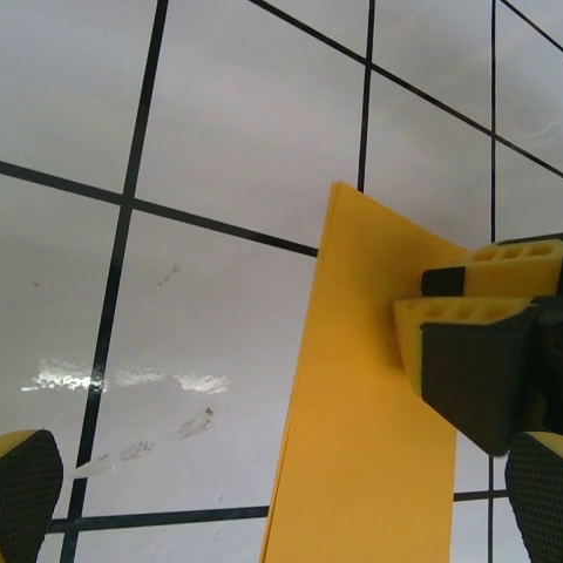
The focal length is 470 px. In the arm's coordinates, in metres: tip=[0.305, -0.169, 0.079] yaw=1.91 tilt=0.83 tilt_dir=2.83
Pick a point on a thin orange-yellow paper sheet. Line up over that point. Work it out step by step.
Thin orange-yellow paper sheet: at (364, 489)
Where the gripper would land: (163, 418)
Offset right in the image ≈ 0.087 m
Offset up in the image ≈ -0.034 m
Image right, in the arm's axes = (cos(yaw), sin(yaw)) = (cos(1.91), sin(1.91)) = (-0.333, 0.943)
Image up, in the arm's axes = (-sin(yaw), cos(yaw)) = (-0.943, -0.333)
Move = offset right * image right + offset up * image up = 0.087 * (-0.333, 0.943) + (-0.034) * (-0.943, -0.333) = (0.003, 0.093) m
New position = tip + move = (0.305, -0.169) + (0.003, 0.093) = (0.308, -0.076) m
Distance to move = sqrt(0.003^2 + 0.093^2) = 0.093 m
Lined up already (within 0.02 m)? 0.093 >= 0.02, so no
